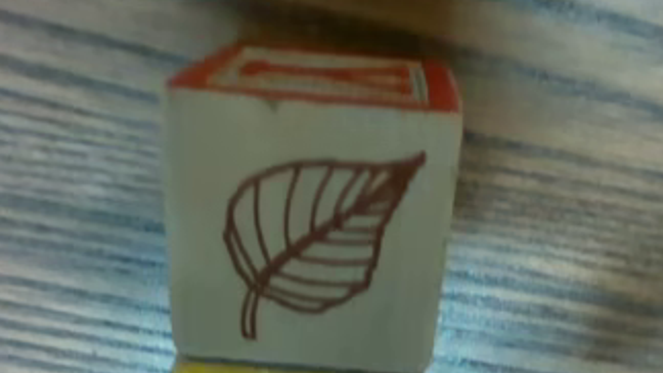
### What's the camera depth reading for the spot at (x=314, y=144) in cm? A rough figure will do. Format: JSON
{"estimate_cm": 7}

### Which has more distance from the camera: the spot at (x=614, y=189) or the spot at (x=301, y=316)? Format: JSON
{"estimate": "spot at (x=614, y=189)"}

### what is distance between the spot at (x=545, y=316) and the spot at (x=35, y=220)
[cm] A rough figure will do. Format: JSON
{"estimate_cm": 8}

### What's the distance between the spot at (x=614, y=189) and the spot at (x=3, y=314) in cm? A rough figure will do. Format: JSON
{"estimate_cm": 10}

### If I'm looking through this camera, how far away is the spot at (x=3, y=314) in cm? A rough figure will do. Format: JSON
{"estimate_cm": 11}

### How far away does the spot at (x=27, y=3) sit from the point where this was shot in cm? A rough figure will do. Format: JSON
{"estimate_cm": 9}

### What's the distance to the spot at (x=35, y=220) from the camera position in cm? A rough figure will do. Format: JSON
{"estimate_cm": 11}

